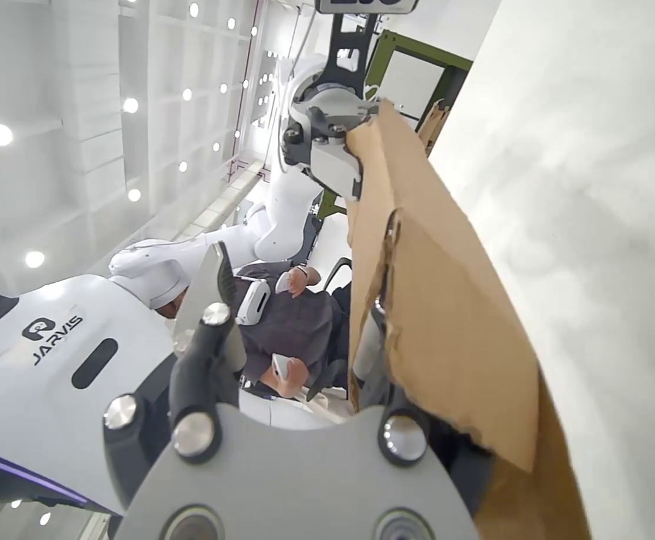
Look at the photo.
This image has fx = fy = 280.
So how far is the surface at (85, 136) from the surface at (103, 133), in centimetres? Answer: Around 28.3 centimetres, point to point.
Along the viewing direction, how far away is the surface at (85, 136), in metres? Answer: 3.471 metres from the camera.
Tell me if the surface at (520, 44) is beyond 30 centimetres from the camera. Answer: yes
